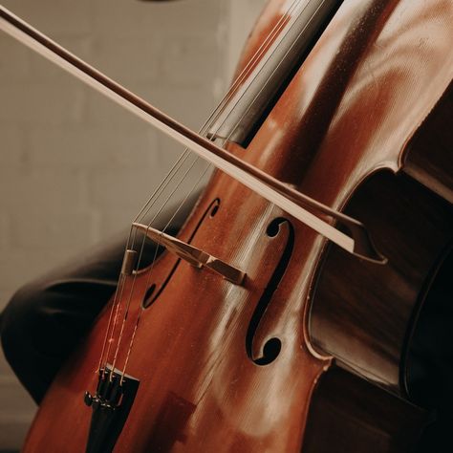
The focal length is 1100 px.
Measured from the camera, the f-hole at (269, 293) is 99.2 centimeters away.
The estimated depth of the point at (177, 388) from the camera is 99.5 centimeters.
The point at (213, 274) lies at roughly 103.3 centimeters from the camera.
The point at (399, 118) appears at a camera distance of 100.5 centimeters.
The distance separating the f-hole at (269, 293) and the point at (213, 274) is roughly 6.7 centimeters.
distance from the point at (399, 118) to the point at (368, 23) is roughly 12.5 centimeters
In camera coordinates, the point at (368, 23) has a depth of 107.7 centimeters.
